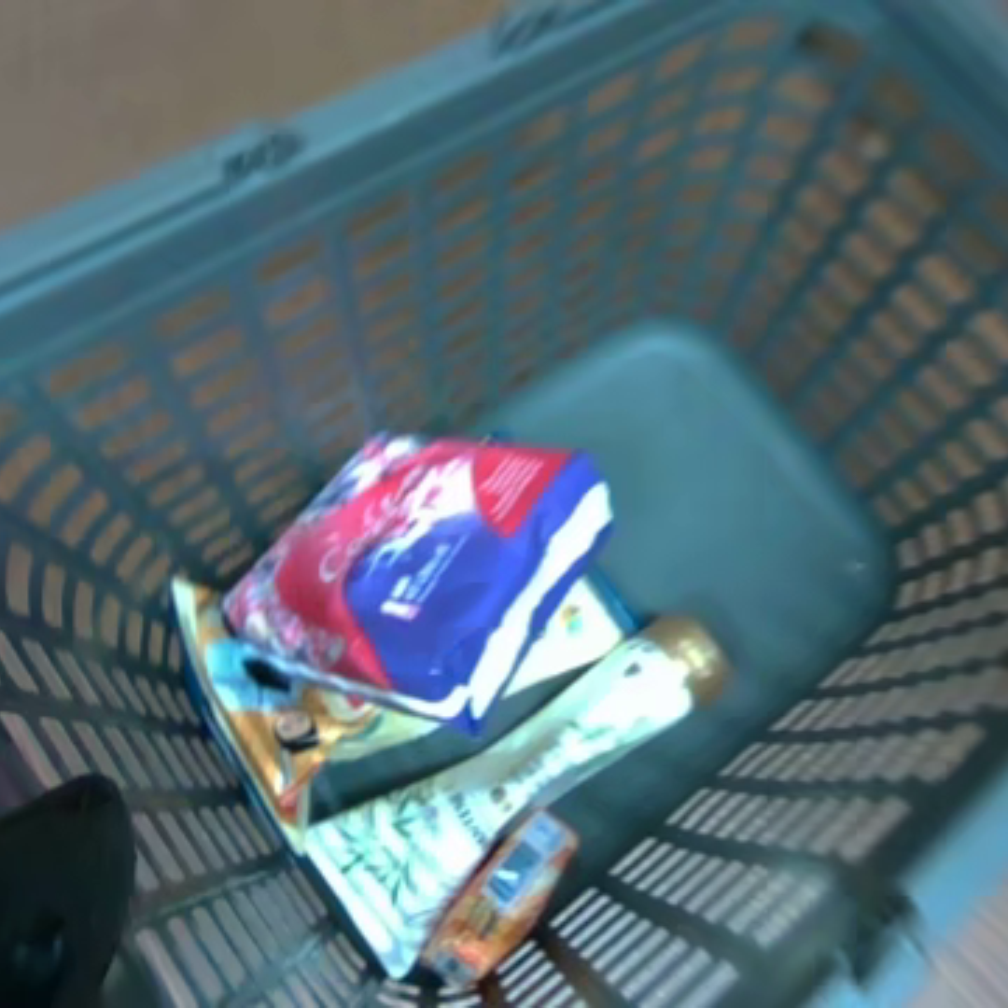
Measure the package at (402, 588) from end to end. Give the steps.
Real span: about 12.7 cm
Edges: (335, 687), (500, 444)
Apparent span = sqrt((500 - 335)^2 + (687 - 444)^2) = 294 px
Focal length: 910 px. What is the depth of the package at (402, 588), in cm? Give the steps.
Distance from the camera = focal length * real span / apparent span = 910 * 12.7 / 294 = 39.3 cm
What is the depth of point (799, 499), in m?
0.541
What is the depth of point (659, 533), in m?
0.524
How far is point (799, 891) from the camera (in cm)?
27.2
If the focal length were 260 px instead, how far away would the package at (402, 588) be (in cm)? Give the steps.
Distance from the camera = focal length * real span / apparent span = 260 * 12.7 / 294 = 11.2 cm
